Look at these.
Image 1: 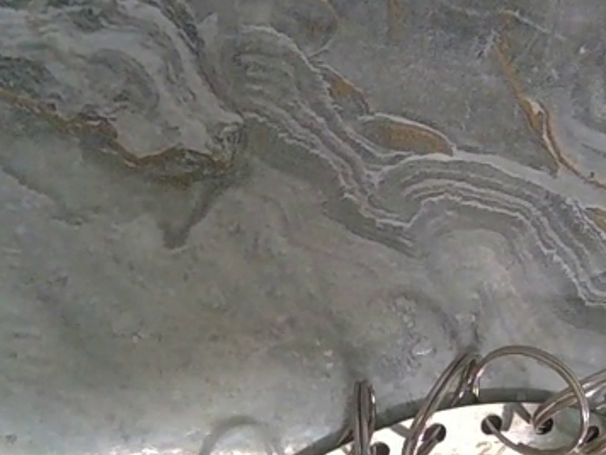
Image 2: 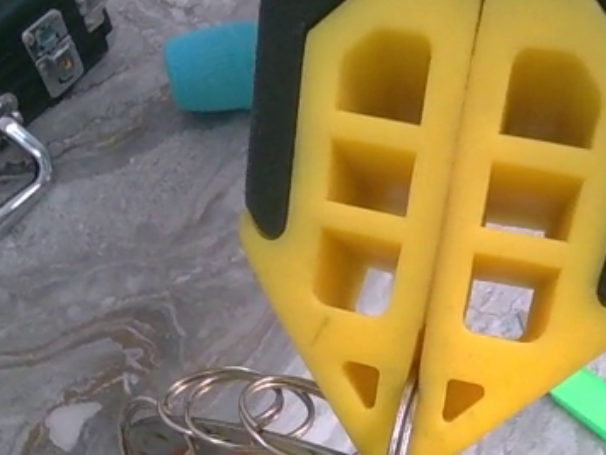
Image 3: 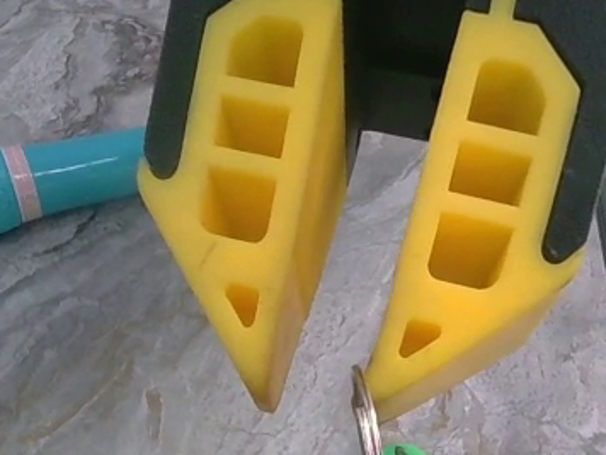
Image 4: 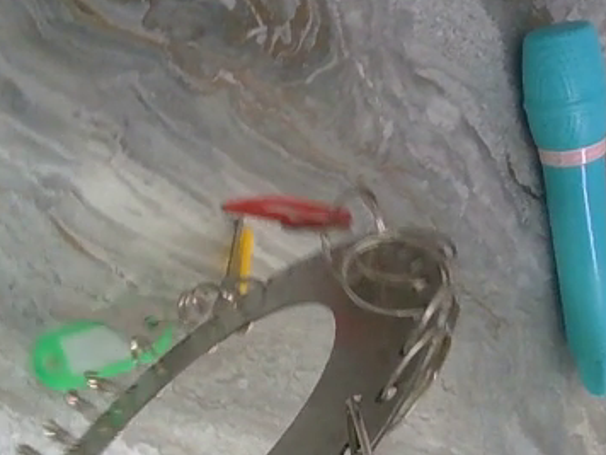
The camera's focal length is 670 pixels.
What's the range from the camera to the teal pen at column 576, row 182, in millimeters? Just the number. 357
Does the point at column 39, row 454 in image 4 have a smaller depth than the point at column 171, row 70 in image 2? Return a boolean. True
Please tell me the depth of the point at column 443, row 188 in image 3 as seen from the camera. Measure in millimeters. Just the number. 96
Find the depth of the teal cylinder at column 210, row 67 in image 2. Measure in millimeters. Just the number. 350
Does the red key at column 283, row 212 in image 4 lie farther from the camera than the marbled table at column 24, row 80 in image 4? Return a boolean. True
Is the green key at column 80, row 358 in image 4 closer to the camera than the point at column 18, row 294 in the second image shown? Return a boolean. True
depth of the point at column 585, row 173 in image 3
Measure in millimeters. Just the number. 93
